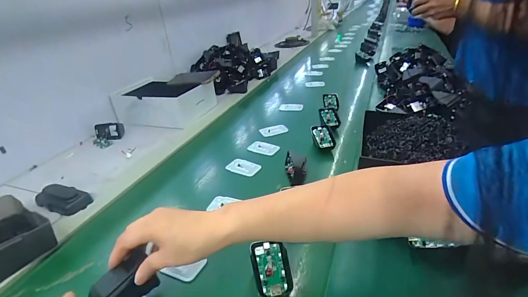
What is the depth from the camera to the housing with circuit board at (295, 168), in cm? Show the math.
Edge pixels: (291, 155), (290, 185)
True size across the line of sight ≈ 5.8 cm
Apparent size = √((291 - 290)² + (185 - 155)²) = 30 px
Focal length ≈ 290 px
Depth = focal length · true size / apparent size = 290 · 5.8 / 30 = 56.1 cm
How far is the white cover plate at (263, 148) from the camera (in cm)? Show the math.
Edge pixels: (250, 145), (277, 151)
True size across the line of sight ≈ 6.5 cm
Apparent size = √((277 - 250)² + (151 - 145)²) = 28 px
Depth = focal length · true size / apparent size = 290 · 6.5 / 28 = 67.3 cm
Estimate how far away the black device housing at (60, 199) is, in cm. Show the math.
Edge pixels: (40, 191), (86, 207)
True size across the line of sight ≈ 8.9 cm
Apparent size = √((86 - 40)² + (207 - 191)²) = 49 px
Depth = focal length · true size / apparent size = 290 · 8.9 / 49 = 52.7 cm
